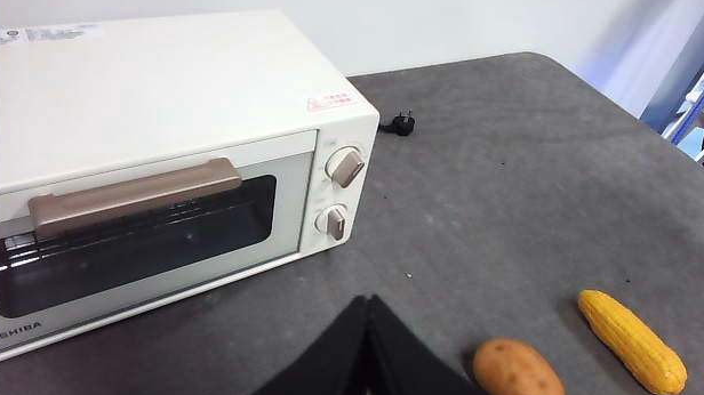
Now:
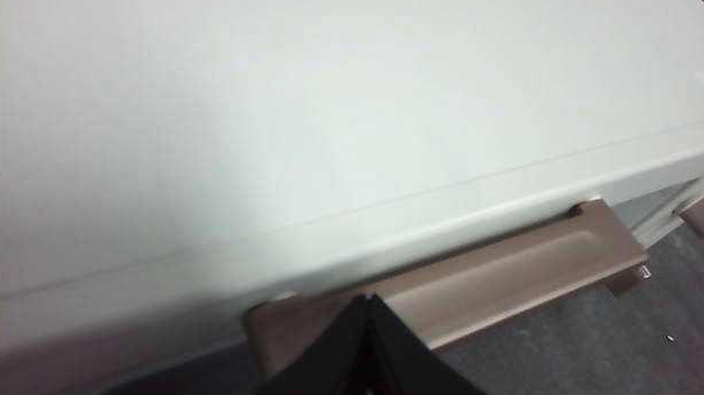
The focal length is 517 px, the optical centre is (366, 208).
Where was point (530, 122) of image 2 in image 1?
[188, 125]
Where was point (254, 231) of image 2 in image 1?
[32, 168]
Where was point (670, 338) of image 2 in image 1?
[411, 276]
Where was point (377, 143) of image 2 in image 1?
[101, 137]
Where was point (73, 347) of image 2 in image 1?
out of view
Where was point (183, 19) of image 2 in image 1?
[18, 97]
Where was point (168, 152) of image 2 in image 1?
[1, 145]
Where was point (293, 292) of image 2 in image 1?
[51, 192]
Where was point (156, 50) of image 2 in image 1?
[3, 110]
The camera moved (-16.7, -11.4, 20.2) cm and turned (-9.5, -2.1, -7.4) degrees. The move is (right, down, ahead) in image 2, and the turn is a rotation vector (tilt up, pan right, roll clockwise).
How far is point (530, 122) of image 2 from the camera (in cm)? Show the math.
Same point in image 1: (188, 125)
Lens distortion: small
Corrected for the turn = (188, 125) rotated by (9.5, 2.1, 7.4) degrees = (220, 13)
Shift in x = 220 − 530 = -310 px
Pixels from centre = 220 − 366 = -146 px
Depth = (focal length × move right − pixels from centre × move ahead) / shift = (517 × (-16.7) − (-146) × 20.2) / (-310) = (-8633.9 − (-2949.2)) / (-310) = -5684.7 / (-310) = 18.3 cm
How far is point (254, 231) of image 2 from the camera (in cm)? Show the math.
Same point in image 1: (32, 168)
Lens distortion: small
Corrected for the turn = (32, 168) rotated by (9.5, 2.1, 7.4) degrees = (61, 39)
Shift in x = 61 − 254 = -193 px
Pixels from centre = 61 − 366 = -305 px
Depth = (focal length × move right − pixels from centre × move ahead) / shift = (517 × (-16.7) − (-305) × 20.2) / (-193) = (-8633.9 − (-6161)) / (-193) = -2472.9 / (-193) = 12.8 cm
